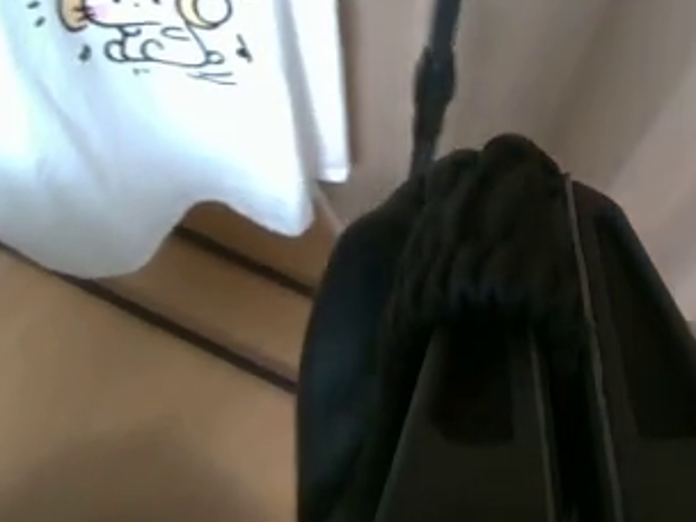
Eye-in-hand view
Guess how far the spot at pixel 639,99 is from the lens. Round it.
81 cm, roughly.
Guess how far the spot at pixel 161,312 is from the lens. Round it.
135 cm, roughly.
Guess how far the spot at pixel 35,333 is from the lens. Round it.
134 cm, roughly.
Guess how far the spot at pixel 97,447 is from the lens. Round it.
126 cm, roughly.
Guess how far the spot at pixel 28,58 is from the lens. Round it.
70 cm, roughly.
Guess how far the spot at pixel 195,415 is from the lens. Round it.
128 cm, roughly.
